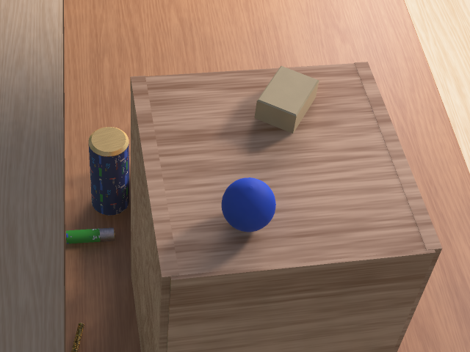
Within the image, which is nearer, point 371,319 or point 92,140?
point 371,319

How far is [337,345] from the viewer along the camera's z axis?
94.0cm

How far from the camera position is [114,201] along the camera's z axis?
4.145 ft

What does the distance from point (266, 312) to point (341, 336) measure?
106 millimetres

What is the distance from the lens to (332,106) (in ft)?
3.118

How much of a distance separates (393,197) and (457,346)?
0.407 meters

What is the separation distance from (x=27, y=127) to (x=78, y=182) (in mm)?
933

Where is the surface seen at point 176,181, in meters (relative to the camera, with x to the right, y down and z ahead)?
(-0.055, 0.005, 0.867)

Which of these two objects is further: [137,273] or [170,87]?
[137,273]

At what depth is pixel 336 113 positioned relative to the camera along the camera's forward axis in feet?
3.099

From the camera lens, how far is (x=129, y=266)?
123.7 centimetres

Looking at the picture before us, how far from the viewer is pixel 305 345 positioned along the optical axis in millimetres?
929

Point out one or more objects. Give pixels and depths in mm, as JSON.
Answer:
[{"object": "battery", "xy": [89, 235], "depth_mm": 1245}, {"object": "bolt", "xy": [78, 337], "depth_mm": 1148}]

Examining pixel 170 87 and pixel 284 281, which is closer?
pixel 284 281

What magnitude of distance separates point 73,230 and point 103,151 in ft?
0.430

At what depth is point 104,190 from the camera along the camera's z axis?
124.3 centimetres

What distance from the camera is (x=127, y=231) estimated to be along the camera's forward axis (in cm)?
127.6

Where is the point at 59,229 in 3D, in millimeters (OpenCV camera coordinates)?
(-387, 119, 2017)
